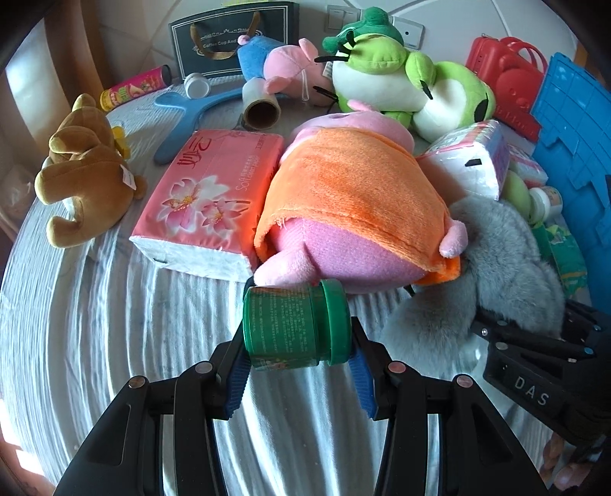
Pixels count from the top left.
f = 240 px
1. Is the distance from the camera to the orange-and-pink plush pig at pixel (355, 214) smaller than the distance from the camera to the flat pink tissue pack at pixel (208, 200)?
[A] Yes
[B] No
[A]
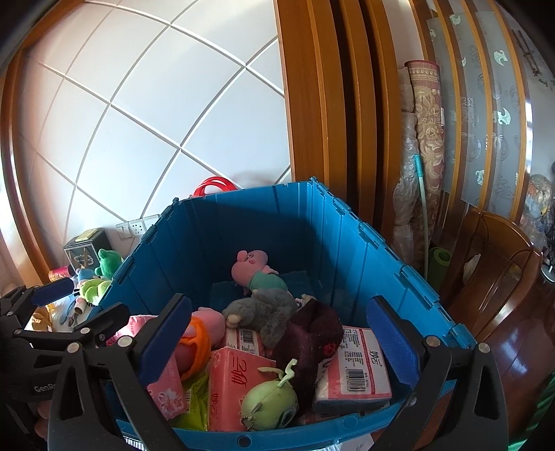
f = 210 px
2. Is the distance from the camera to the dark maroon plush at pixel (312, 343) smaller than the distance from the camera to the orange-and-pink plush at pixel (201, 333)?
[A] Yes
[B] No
[A]
